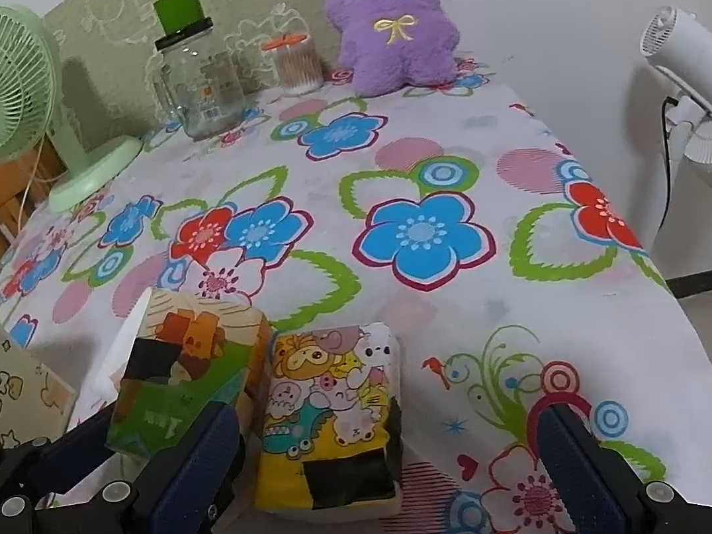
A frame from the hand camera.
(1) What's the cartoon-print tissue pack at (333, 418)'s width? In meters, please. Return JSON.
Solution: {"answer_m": 0.050}
